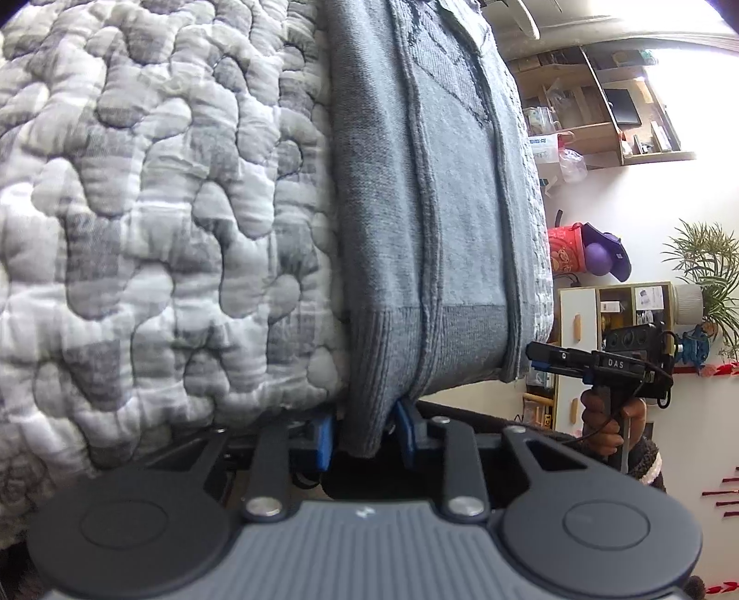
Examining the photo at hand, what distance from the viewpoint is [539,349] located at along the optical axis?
0.29 meters

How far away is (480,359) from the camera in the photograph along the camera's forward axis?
229mm

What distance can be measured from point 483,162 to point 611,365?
8.69 inches

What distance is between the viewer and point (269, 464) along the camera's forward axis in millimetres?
73

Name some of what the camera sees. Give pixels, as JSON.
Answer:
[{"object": "sweater", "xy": [444, 222]}]

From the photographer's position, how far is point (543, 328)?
1.268 ft

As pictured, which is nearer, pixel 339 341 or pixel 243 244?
pixel 243 244

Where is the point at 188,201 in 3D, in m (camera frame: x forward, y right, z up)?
(0.079, -0.046, 0.033)

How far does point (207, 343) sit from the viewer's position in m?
0.09

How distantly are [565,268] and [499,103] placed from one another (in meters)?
1.56

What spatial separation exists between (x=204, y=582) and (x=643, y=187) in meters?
2.27

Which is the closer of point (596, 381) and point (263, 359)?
point (263, 359)

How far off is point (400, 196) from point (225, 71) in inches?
3.40

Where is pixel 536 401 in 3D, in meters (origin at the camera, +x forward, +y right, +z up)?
(1.543, 0.857, -0.379)

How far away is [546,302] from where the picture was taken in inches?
15.35

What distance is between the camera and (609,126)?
1287 millimetres

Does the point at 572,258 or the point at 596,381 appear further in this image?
the point at 572,258

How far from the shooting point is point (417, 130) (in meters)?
0.15
